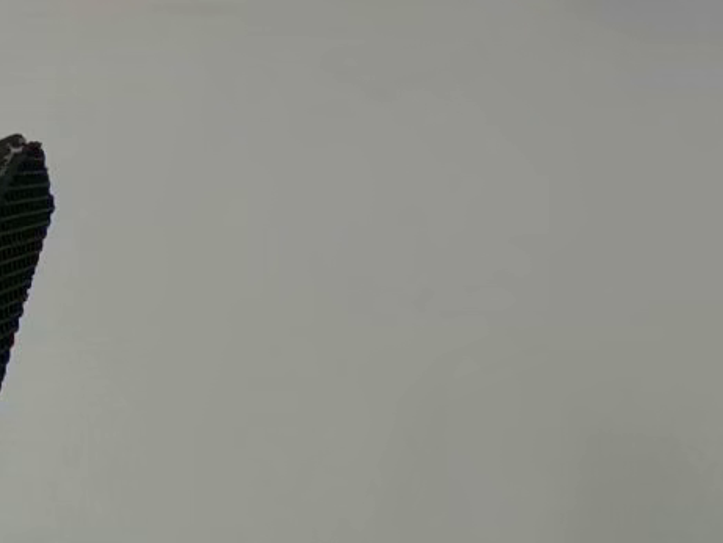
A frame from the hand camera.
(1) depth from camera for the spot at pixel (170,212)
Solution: roughly 33.9 cm
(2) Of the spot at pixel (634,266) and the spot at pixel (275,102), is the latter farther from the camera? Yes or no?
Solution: yes
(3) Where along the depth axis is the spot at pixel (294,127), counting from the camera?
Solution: roughly 37.3 cm
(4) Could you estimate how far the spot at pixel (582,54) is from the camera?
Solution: roughly 40.5 cm
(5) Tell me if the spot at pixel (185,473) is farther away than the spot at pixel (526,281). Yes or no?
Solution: no
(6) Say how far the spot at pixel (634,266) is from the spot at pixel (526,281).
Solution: roughly 3.4 cm
